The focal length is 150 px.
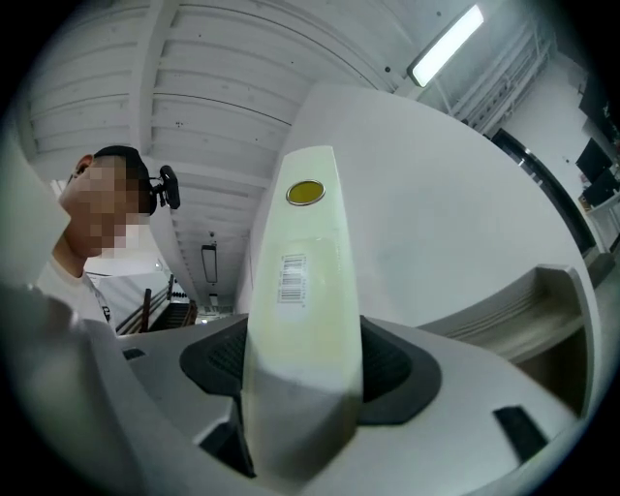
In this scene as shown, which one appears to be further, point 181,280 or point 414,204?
point 181,280

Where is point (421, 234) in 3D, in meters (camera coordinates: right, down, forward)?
(0.250, -0.024, 0.280)

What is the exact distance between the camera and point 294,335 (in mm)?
73

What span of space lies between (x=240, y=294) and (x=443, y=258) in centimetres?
322.2

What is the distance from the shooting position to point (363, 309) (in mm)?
395

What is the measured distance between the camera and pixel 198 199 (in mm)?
1480

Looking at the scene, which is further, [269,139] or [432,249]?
[269,139]

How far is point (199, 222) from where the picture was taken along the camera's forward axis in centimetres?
175.5

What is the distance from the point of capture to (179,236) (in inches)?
72.02

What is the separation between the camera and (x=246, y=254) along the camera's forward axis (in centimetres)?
235.6

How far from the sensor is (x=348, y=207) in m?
0.483

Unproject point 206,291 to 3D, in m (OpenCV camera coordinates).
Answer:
(-2.967, 1.308, 3.598)

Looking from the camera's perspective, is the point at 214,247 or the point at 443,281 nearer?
the point at 443,281

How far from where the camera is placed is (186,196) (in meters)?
1.391

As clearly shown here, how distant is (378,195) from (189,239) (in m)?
2.627

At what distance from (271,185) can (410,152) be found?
1.302 m

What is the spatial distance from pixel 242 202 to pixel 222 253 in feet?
4.026

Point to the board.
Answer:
[301,241]
